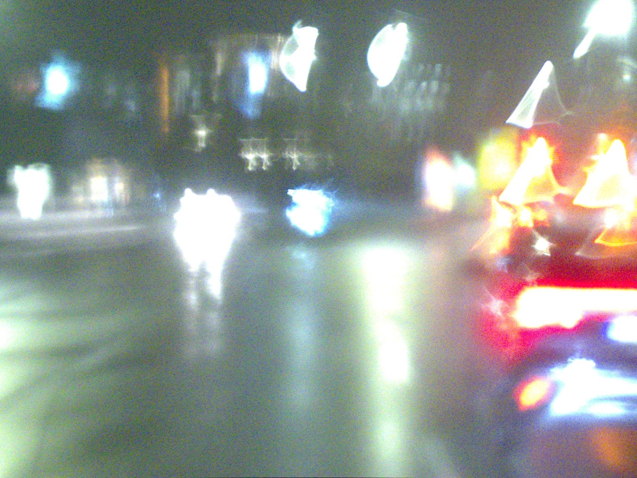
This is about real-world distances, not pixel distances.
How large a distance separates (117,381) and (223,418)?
2.25m

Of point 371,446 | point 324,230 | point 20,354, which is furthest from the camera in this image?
point 324,230

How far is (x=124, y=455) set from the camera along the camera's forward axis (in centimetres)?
859

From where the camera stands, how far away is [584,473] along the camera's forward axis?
7.52 m

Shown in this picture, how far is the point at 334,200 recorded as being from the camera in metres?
55.9

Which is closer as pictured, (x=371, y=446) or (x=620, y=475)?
(x=620, y=475)

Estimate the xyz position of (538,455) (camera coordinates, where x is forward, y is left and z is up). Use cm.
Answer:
(747, -120, -117)

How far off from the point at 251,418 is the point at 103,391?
6.16ft

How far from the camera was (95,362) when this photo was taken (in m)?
13.8

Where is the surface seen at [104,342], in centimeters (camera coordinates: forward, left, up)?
(1584, 249, -120)

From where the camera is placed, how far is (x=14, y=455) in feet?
28.7

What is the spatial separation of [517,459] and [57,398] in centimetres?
509

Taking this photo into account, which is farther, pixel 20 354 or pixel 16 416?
pixel 20 354

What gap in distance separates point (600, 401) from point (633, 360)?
0.28 m

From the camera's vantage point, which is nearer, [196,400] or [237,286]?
[196,400]

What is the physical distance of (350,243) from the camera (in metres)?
55.8

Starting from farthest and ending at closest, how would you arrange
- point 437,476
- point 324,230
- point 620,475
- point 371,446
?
point 324,230 > point 371,446 > point 437,476 > point 620,475

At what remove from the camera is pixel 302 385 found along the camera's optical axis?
482 inches

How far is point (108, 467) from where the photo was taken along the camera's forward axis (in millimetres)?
8215

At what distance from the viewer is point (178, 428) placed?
31.8ft

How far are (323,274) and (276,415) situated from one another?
149 ft

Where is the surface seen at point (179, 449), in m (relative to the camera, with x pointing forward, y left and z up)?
(8.98, 0.92, -1.38)

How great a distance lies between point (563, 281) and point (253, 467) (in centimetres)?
225
